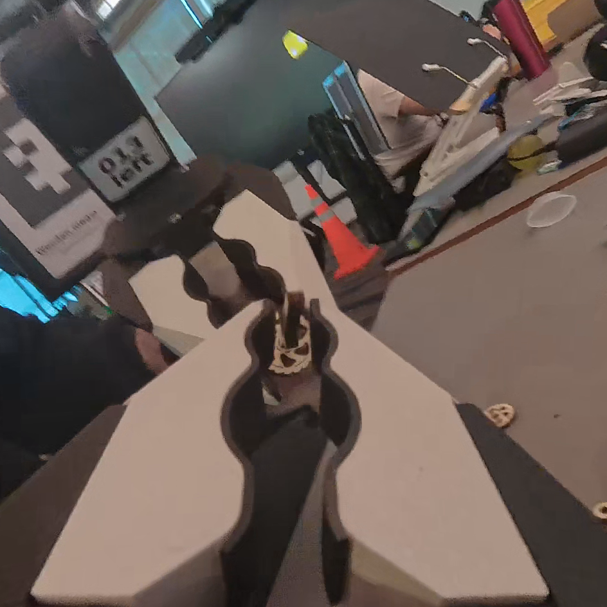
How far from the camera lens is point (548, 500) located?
0.245ft

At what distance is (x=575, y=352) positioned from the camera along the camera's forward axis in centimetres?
31.3

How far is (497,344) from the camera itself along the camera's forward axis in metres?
0.38

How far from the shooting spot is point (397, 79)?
0.87m

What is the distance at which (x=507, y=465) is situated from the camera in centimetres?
8.1

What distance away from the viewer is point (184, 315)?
19.9 cm

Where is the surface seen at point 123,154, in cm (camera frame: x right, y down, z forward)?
(-8.7, -7.0, 25.8)

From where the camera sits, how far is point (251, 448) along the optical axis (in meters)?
0.46

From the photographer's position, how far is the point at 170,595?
0.06 meters

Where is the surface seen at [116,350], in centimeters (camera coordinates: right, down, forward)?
(-15.2, 4.0, 41.5)

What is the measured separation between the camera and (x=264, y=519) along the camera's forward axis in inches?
13.89

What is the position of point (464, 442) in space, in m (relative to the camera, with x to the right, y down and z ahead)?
(0.027, 0.024, 0.085)
